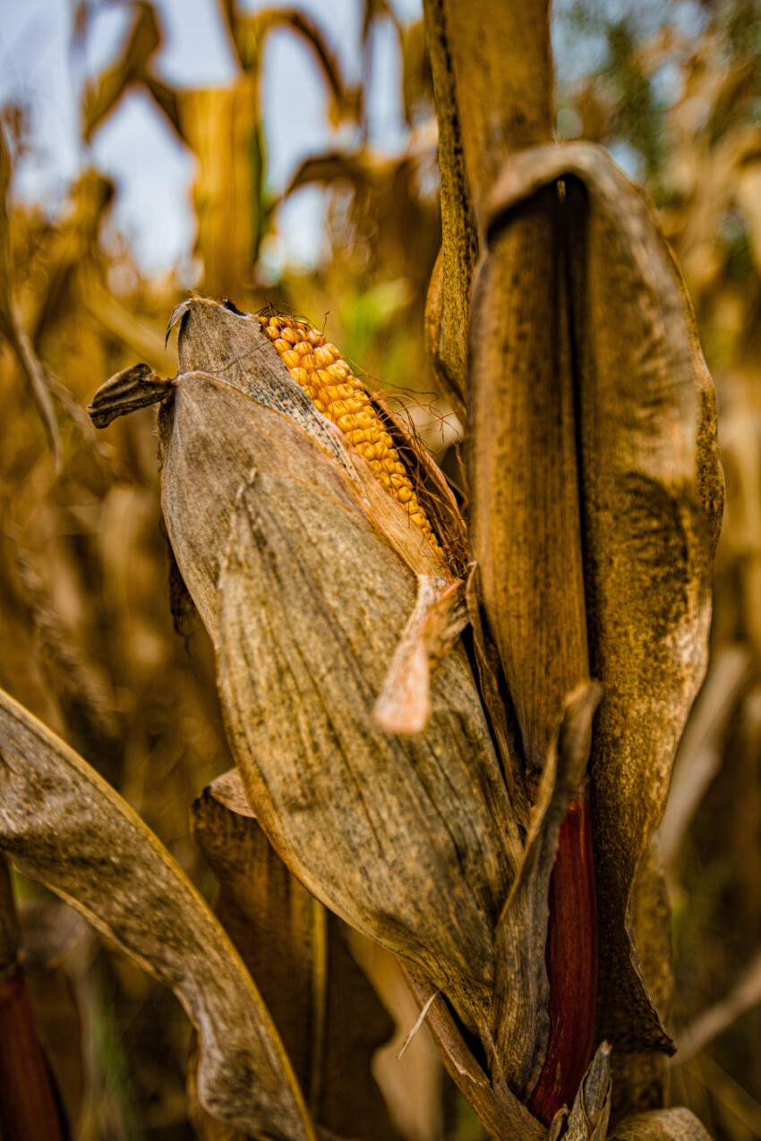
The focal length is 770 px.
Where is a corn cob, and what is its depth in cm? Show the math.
Location: (346, 406)
Opposite edges: (269, 312), (441, 555)
Size in pixels = sqrt((441 - 269)^2 + (555 - 312)^2) = 298 px
Real size: about 9.1 cm
Depth = focal length * real size / size in pixels = 770 * 9.1 / 298 = 23.5 cm
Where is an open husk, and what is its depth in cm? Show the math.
Location: (333, 660)
Opposite edges: (191, 307), (476, 1020)
Size in pixels = sqrt((476 - 191)^2 + (1020 - 307)^2) = 768 px
Real size: about 19.9 cm
Depth = focal length * real size / size in pixels = 770 * 19.9 / 768 = 20.0 cm
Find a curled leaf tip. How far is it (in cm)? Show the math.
Location: (128, 394)
Opposite edges: (88, 413), (170, 378)
Size in pixels = sqrt((170 - 88)^2 + (413 - 378)^2) = 89 px
Real size: about 2.5 cm
Depth = focal length * real size / size in pixels = 770 * 2.5 / 89 = 21.6 cm
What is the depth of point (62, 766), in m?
0.244
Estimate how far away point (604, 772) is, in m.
0.218
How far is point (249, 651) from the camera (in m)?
0.194
